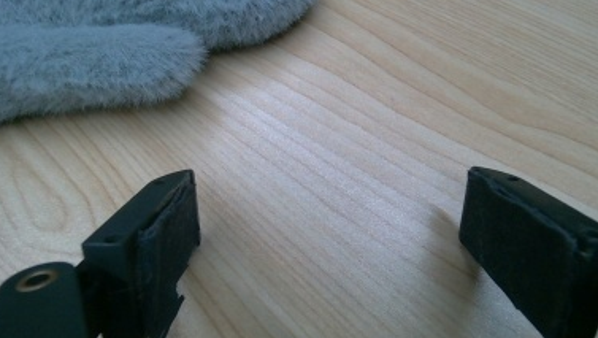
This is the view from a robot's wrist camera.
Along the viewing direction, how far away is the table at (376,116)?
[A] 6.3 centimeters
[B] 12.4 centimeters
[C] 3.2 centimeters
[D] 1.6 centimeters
[B]
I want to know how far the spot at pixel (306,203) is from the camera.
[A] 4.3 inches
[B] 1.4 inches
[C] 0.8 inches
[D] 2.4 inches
[A]
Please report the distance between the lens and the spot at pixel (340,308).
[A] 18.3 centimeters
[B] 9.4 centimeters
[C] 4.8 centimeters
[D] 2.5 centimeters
[B]
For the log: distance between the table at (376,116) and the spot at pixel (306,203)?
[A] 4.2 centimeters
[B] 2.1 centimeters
[A]
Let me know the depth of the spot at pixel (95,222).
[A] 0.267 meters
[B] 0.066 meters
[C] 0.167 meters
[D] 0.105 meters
[D]
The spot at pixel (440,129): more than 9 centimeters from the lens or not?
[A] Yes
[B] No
[A]
